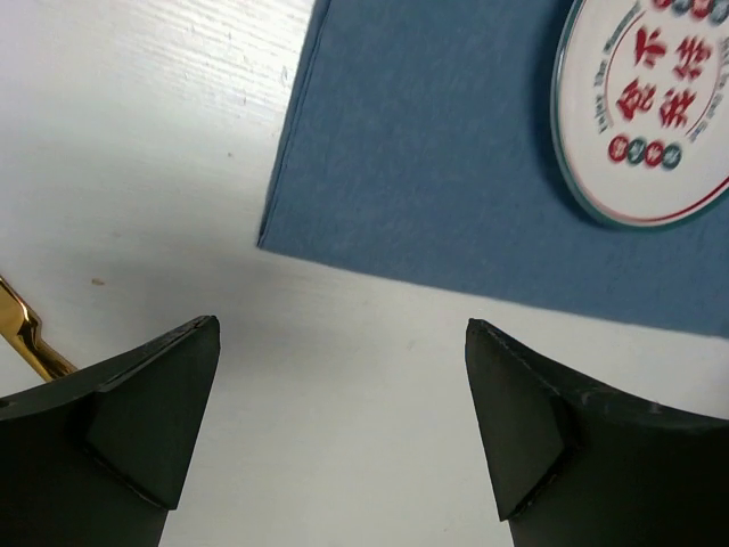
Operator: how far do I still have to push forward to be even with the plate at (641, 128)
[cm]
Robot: 19.2
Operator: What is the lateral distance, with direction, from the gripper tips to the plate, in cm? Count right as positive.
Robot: +20.1
